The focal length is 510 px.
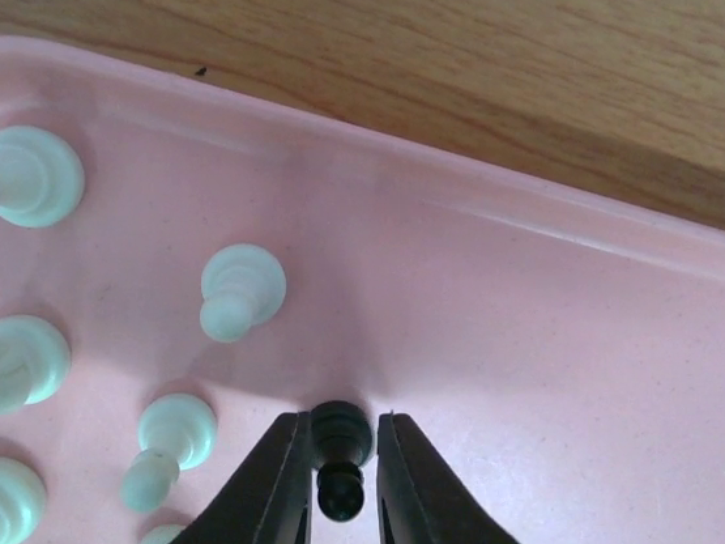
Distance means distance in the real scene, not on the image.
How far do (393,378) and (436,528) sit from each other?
51 millimetres

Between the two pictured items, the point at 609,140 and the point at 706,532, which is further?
the point at 706,532

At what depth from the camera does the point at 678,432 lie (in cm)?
11.4

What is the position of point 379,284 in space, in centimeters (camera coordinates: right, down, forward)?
(0.3, 0.2, 10.1)

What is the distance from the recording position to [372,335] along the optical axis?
103 millimetres

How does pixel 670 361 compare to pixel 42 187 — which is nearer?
pixel 42 187

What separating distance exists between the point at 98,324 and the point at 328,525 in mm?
66

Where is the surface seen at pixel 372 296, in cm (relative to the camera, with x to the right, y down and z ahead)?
(0.2, 0.5, 10.1)

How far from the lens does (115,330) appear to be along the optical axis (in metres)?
0.099

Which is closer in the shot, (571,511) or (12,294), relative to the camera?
(12,294)

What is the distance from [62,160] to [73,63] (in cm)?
1.7

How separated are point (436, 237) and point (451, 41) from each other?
0.118 feet

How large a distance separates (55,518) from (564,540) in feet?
0.375

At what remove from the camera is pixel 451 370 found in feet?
0.350

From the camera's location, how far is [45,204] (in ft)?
0.282

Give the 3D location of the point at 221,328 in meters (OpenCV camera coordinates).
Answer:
(-0.022, 0.009, 0.078)

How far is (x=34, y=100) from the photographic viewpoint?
0.274 feet

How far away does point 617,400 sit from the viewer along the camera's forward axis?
11.1cm

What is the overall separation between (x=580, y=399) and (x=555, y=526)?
0.032m

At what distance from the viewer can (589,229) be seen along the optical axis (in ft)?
0.320

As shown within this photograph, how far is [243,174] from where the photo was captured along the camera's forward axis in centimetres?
9.3
